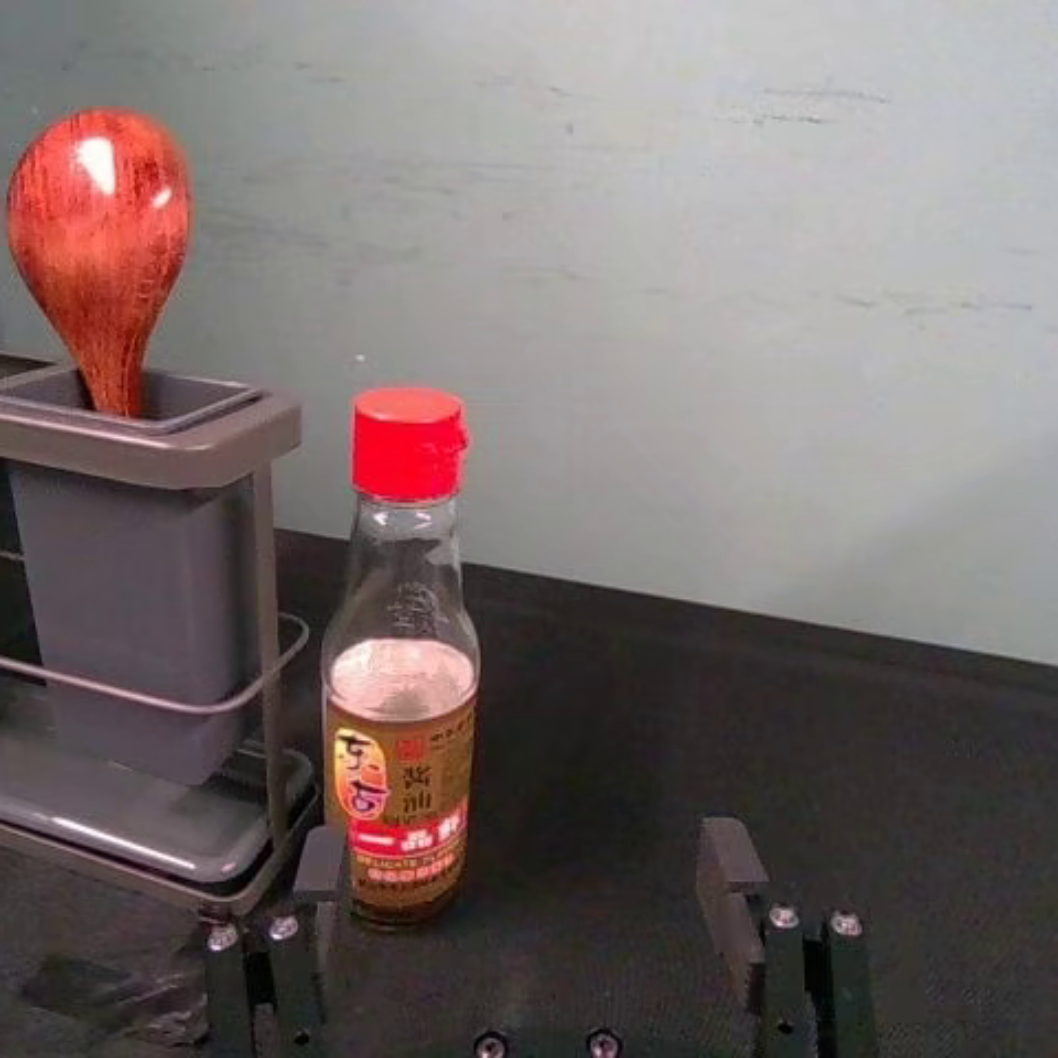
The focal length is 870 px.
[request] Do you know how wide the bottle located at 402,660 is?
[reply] Close to 4.5 cm.
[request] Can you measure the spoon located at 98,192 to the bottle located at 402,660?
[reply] Around 15.6 cm, point to point.
